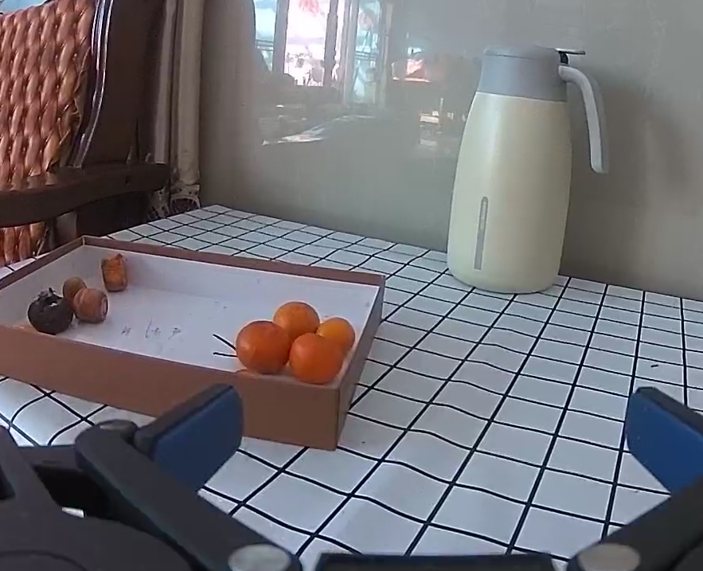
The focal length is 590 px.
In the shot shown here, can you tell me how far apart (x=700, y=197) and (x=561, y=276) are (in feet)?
0.66

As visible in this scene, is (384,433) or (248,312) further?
(248,312)

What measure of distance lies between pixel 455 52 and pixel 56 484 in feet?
2.48

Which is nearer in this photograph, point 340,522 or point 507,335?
point 340,522

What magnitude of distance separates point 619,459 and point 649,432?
27.6 centimetres

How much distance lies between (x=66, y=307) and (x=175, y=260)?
128 mm

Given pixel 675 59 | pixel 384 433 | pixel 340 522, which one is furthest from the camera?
pixel 675 59

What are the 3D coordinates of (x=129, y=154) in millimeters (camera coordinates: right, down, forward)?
(-367, -205, 910)

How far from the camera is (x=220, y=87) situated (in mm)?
933

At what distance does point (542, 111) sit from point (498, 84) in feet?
0.18

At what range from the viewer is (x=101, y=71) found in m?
0.82

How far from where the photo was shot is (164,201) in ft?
3.20

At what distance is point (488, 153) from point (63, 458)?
0.58 m

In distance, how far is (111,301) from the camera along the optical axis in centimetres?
55.4

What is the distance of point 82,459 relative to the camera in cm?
8.1

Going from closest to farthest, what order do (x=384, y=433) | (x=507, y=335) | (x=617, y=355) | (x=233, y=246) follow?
(x=384, y=433) → (x=617, y=355) → (x=507, y=335) → (x=233, y=246)

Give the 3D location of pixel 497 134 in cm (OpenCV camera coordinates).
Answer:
(15.1, -15.8, 59.9)

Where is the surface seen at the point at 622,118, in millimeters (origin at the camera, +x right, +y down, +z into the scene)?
(326, -203, 651)

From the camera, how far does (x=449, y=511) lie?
1.031ft

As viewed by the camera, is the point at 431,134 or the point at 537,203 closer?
the point at 537,203

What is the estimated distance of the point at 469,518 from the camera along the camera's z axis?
0.31 m

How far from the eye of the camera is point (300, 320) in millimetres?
481

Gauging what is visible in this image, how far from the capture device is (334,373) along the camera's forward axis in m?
0.43
